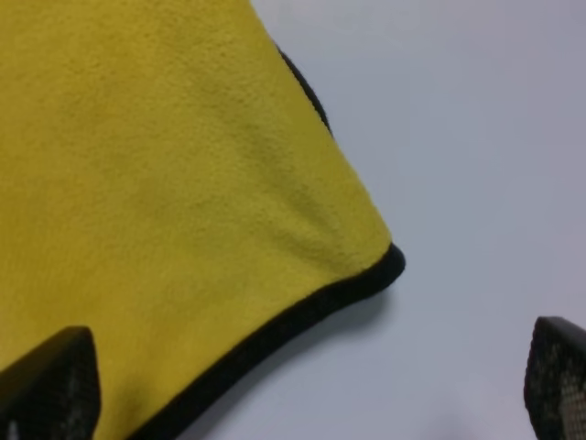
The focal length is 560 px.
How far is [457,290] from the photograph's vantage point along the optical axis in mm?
213

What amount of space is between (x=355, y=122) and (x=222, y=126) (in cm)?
5.4

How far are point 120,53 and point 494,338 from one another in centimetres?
16.9

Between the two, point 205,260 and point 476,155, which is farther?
point 476,155

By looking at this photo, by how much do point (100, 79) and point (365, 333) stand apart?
12.4 centimetres

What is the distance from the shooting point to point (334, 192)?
173 millimetres

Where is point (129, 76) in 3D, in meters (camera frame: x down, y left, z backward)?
(-0.045, 0.052, -0.177)

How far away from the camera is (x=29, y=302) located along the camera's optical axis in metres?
0.17

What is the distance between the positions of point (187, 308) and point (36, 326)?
0.142 ft

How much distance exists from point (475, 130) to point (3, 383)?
7.25 inches

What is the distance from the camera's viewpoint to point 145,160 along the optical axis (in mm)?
178

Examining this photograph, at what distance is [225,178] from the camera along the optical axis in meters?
0.18

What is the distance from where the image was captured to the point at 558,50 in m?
0.23

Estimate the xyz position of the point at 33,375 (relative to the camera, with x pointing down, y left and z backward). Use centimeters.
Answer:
(2.5, 4.3, -9.2)

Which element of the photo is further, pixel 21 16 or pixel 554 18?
pixel 554 18

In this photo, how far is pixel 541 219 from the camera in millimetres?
224

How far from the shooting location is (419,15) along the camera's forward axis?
0.21 metres

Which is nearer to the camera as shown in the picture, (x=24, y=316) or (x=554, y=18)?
(x=24, y=316)

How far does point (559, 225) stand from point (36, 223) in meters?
0.19

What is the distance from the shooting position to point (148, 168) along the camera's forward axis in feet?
0.58

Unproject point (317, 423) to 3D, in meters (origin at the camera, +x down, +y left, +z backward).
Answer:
(0.071, -0.008, -0.196)
